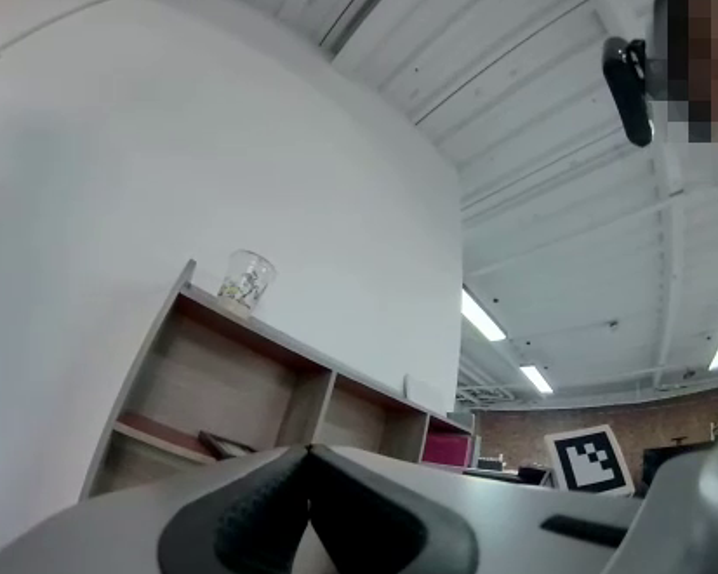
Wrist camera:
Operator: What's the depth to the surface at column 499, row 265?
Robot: 240.4 cm
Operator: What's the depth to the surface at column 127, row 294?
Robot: 36.2 cm
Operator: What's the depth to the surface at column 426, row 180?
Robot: 136.5 cm
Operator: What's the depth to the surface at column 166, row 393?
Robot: 35.6 cm
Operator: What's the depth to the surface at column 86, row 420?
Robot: 24.6 cm
